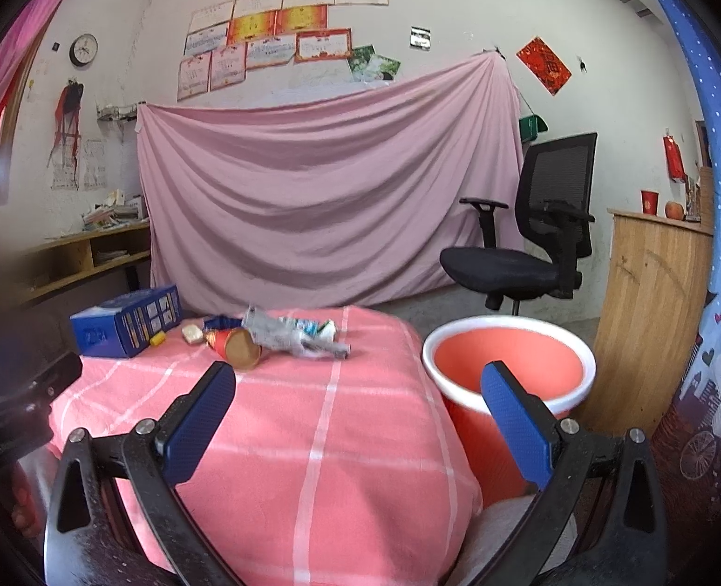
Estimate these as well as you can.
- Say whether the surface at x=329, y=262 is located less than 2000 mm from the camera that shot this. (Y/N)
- Y.
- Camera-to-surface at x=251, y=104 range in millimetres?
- 1045 mm.
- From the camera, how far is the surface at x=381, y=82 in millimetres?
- 1038 mm.
